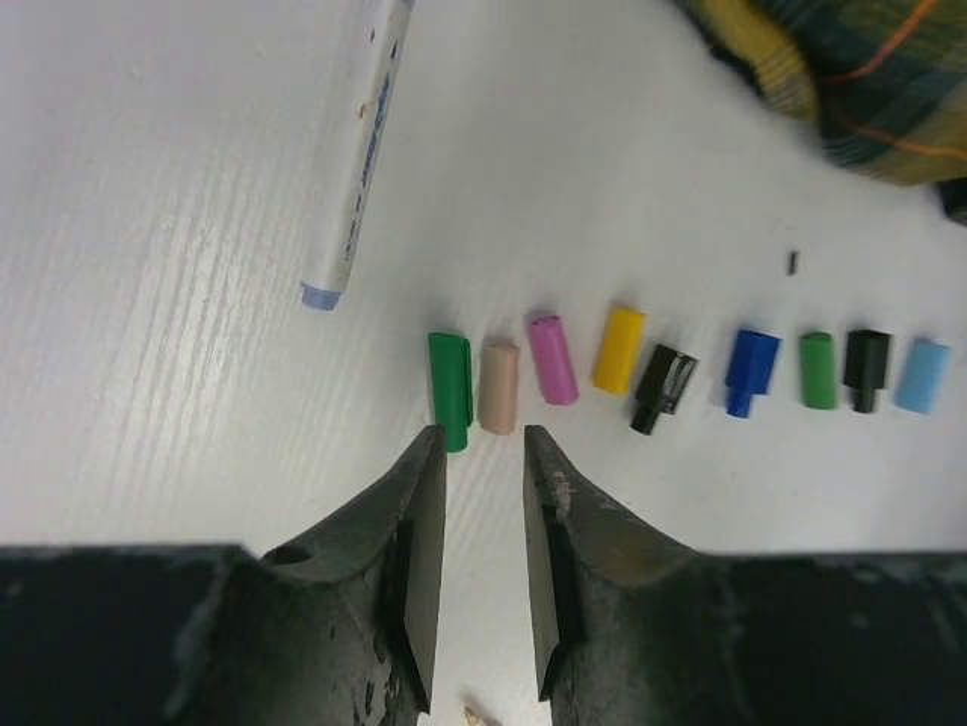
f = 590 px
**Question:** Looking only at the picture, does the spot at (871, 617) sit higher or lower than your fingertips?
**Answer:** lower

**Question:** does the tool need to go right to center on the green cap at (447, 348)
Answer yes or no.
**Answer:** no

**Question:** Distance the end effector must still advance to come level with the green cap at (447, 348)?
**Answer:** around 47 millimetres

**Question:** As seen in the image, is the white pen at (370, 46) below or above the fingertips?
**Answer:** above

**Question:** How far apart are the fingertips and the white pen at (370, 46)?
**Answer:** around 116 millimetres

